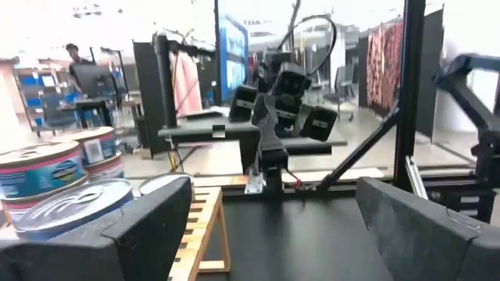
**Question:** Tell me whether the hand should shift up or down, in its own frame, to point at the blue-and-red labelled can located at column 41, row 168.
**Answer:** down

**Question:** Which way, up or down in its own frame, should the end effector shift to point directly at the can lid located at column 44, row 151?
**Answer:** down

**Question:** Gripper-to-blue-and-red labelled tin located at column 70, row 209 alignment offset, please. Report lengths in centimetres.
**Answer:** 16.1 cm to the left; 6.8 cm down

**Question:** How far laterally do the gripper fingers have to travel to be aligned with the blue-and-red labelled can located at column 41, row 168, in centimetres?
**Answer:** 23.6 cm to the left

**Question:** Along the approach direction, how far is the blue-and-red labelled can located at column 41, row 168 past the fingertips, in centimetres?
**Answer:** 14.5 cm

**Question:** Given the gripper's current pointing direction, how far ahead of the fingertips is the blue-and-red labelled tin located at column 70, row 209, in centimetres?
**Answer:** 7.9 cm

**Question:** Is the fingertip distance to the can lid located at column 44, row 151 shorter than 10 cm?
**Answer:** no

